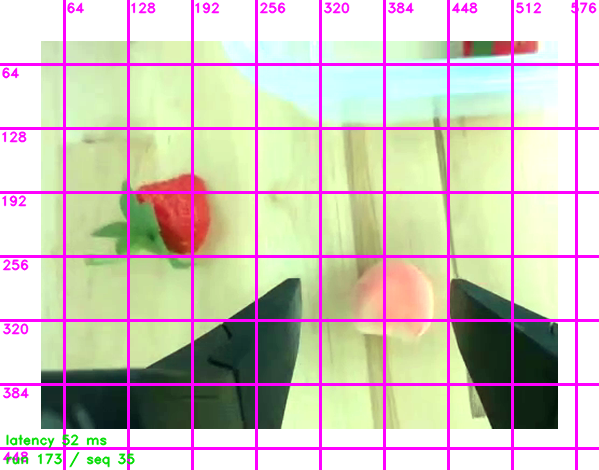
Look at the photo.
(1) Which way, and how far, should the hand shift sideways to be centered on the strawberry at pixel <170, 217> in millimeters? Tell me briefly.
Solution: Estimate: 81 mm left.
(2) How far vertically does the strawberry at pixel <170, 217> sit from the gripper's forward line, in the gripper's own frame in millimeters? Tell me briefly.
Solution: Roughly 15 mm up.
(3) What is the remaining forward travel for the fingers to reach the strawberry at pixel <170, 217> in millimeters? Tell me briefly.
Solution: About 33 mm along the axis.
